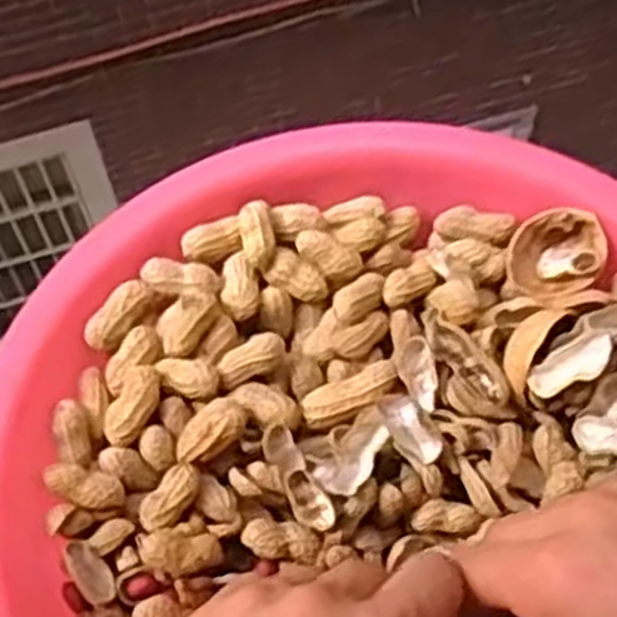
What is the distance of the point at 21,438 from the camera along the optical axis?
0.34 metres

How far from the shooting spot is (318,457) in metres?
0.35

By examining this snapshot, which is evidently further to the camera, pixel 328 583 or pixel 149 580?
pixel 149 580

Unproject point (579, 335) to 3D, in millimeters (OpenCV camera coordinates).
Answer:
(89, 9, 341)

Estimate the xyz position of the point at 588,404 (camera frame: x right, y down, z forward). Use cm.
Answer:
(9.4, 3.2, 34.7)

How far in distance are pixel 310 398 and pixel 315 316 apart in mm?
36

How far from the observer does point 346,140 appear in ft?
1.27

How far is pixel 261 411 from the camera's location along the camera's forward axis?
0.35m

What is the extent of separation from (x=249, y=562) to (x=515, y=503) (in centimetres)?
9.5

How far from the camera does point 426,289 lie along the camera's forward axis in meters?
0.38

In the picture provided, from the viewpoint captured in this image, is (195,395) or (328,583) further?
(195,395)

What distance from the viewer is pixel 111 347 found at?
0.36m

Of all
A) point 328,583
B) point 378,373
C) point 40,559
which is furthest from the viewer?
point 378,373

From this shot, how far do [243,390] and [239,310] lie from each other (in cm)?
3.0

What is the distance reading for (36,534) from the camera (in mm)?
331

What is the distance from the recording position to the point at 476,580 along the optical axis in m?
0.29

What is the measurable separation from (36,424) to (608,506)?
18.8cm

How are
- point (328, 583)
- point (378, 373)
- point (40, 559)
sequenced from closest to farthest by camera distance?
point (328, 583) → point (40, 559) → point (378, 373)

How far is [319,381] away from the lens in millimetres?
369

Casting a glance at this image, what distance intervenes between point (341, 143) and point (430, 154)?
1.29 inches

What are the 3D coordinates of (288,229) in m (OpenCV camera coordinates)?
(-0.007, -0.028, 0.379)

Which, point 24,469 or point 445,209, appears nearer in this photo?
point 24,469

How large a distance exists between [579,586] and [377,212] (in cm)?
16.3
